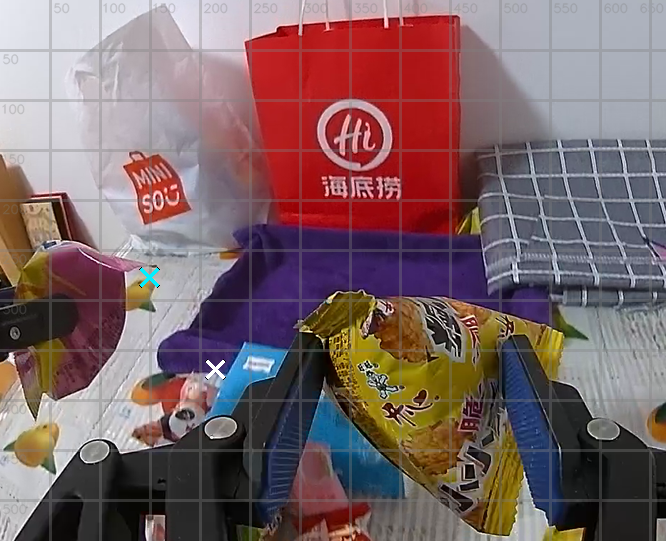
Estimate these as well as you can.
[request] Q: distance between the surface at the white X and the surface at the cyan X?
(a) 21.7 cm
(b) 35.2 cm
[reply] a
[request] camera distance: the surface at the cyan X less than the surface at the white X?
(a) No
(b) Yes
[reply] a
